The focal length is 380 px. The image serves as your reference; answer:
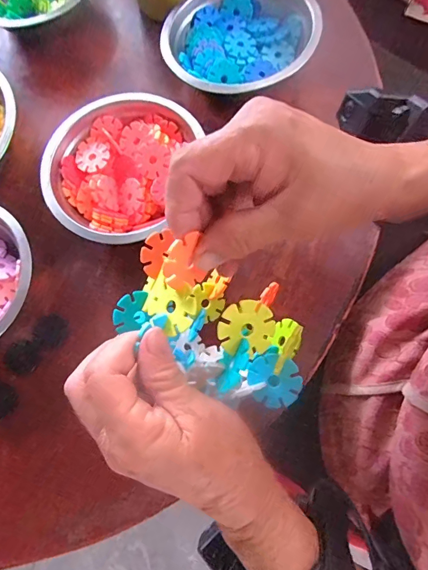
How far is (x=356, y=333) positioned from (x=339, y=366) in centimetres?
3.4

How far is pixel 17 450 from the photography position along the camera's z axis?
0.306 meters

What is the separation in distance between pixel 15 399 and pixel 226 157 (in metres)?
0.280

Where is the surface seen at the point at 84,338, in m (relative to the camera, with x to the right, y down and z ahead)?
(-0.119, 0.052, 0.337)

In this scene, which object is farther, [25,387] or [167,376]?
[25,387]

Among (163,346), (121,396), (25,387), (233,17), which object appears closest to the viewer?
(121,396)

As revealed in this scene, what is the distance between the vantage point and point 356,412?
332 millimetres

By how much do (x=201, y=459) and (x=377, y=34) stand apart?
2.682 ft

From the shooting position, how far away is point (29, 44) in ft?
1.460

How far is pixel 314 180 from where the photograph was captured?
0.596 feet

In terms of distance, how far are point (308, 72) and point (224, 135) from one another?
30.7cm

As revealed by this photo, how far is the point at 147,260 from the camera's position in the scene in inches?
9.10

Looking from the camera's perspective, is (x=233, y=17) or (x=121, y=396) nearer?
(x=121, y=396)

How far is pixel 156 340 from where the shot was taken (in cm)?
19.6

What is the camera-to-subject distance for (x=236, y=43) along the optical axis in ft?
1.334

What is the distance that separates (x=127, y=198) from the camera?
14.08 inches

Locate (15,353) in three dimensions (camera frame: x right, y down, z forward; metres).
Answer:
(-0.182, 0.065, 0.331)

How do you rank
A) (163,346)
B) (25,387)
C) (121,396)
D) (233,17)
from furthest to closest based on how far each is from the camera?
(233,17), (25,387), (163,346), (121,396)

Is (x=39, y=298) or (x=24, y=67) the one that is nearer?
(x=39, y=298)

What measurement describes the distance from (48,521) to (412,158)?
35.2cm

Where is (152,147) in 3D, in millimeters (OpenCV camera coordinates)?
(-58, -119, 353)

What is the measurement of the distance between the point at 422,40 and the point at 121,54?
540 mm

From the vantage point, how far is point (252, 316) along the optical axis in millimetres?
206
